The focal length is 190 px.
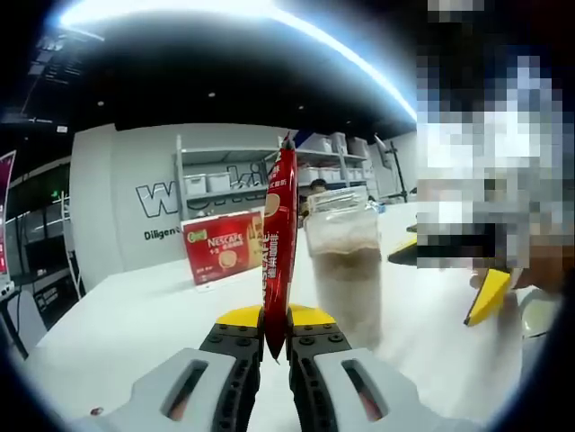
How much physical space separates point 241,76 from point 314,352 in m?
2.67

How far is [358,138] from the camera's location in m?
4.57

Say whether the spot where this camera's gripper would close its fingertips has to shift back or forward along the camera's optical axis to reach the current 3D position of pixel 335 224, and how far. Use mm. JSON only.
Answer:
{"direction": "forward", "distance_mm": 27}

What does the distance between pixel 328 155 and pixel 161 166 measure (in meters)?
2.87

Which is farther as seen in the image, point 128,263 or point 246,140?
point 246,140

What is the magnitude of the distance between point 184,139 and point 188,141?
0.07 meters

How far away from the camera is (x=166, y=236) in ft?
7.41

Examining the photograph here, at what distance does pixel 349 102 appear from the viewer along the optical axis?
2.93 metres

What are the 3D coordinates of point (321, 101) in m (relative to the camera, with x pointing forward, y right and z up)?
(2.845, 0.728, 2.054)

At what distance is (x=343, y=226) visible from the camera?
0.15m

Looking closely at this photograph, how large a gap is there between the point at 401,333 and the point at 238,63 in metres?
2.53

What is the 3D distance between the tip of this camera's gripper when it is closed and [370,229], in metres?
0.09

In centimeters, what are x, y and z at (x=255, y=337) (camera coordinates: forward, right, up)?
(7.0, -1.1, -5.2)

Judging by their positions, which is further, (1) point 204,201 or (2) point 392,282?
(1) point 204,201

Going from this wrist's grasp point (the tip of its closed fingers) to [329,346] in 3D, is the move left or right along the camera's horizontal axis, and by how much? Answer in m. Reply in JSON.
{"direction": "right", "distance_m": 0.022}

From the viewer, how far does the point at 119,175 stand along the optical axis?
1858 millimetres

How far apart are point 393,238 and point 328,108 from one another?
11.090ft

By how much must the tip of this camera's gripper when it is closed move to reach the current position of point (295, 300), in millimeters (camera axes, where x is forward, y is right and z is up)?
(189, 29, -97)

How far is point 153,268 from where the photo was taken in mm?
785

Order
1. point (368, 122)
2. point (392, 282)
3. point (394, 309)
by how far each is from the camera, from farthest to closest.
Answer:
point (368, 122) > point (392, 282) > point (394, 309)

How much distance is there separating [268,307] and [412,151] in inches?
210.03

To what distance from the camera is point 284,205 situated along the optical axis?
0.10 m

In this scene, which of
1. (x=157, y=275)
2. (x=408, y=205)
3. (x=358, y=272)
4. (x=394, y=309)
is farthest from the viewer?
(x=408, y=205)

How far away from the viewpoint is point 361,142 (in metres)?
4.43

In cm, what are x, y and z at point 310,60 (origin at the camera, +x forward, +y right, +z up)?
(177.9, 38.8, 200.0)

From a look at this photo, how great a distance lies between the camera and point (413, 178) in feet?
12.67
